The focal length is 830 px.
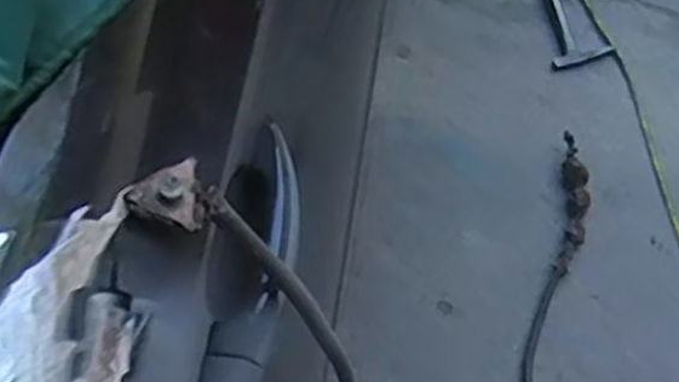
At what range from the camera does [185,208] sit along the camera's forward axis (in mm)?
478

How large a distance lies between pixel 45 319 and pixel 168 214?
0.262 feet

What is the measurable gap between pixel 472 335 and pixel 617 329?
0.769 ft

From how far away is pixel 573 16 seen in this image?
1.513 metres

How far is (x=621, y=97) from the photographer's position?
141.0 centimetres

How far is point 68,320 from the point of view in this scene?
1.469 ft

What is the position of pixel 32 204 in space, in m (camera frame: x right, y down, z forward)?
(-0.150, 0.008, 0.459)

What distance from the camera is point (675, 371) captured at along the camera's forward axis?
48.49 inches

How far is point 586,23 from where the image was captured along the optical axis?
4.914 feet

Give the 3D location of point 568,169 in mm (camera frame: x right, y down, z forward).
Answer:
(385, -37, 1360)

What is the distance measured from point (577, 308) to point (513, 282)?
112mm

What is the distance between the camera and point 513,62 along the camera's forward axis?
1481mm

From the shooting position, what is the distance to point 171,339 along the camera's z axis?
1.620ft

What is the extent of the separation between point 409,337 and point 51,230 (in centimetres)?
90.3

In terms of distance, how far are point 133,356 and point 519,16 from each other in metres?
1.232

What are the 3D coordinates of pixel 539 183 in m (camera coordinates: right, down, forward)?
(0.337, -0.014, 1.372)

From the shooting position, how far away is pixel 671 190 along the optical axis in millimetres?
1325
